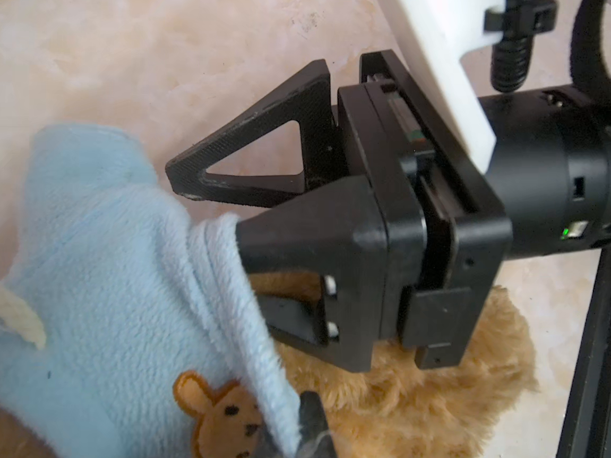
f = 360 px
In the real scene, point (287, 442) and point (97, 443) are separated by 2 inches, point to point.
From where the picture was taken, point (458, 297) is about 4 inches away.
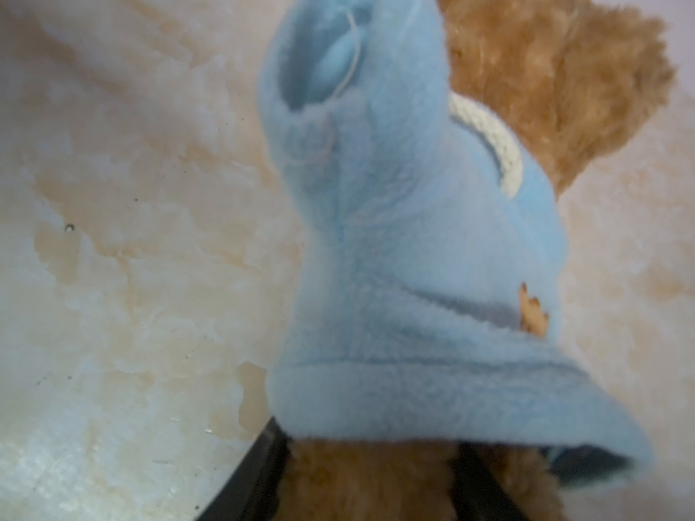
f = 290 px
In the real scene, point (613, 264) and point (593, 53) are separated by 7 inches, point to point.
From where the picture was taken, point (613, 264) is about 9 inches away.
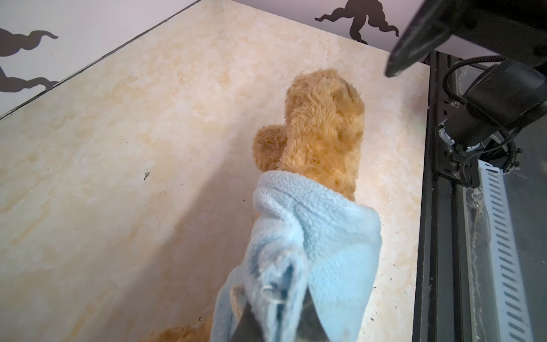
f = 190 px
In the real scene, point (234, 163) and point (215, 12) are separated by 20 inches, point to point.
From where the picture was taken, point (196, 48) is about 19 inches away.
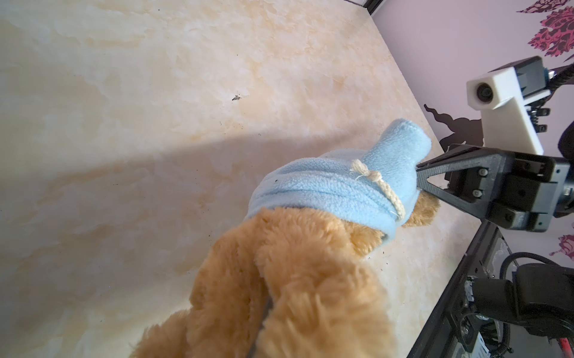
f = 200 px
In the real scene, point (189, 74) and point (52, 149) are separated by 6 inches, point to point.
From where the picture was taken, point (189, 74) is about 10 inches away.
